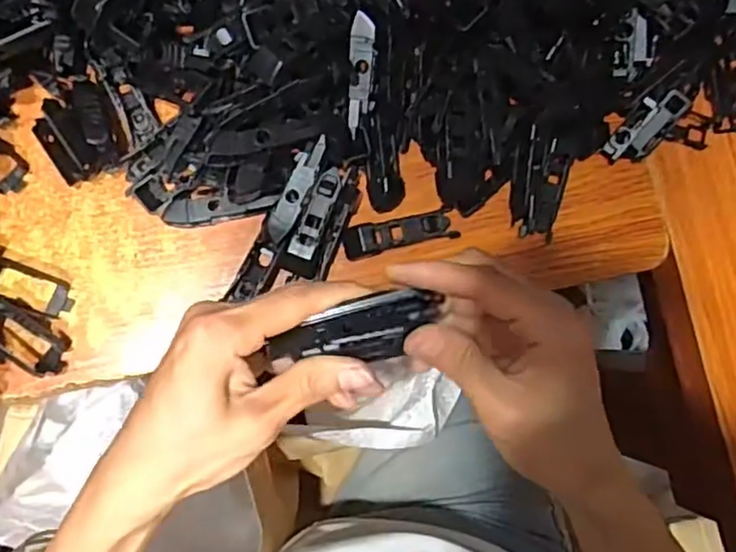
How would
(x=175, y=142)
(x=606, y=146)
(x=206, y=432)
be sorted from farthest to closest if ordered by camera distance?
(x=606, y=146)
(x=175, y=142)
(x=206, y=432)

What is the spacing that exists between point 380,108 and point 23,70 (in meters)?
0.207

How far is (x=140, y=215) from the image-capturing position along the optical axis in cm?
37.2

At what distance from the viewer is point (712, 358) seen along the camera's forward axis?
39.5 centimetres

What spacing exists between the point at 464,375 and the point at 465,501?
0.244 meters

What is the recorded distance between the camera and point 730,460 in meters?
0.393

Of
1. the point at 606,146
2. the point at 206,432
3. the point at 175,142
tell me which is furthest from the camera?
the point at 606,146

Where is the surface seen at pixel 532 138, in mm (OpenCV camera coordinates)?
(92, -77, 363)

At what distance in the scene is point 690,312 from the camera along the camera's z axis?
40.1 cm

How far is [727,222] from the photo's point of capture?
0.410m

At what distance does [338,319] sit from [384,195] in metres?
0.115

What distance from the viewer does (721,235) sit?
40.9 centimetres

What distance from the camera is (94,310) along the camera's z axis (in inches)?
14.34

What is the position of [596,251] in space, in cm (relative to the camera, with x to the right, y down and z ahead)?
(13.7, -1.5, 39.2)

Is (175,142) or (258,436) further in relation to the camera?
(175,142)

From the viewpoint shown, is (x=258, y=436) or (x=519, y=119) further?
(x=519, y=119)

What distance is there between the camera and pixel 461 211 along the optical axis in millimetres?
383

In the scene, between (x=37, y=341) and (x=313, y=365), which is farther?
(x=37, y=341)

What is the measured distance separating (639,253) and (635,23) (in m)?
0.132

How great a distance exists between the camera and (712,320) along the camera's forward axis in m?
0.399

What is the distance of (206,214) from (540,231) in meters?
0.196

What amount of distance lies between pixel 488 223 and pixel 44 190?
26.0cm

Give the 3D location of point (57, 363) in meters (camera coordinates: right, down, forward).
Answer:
(-0.172, 0.049, 0.356)
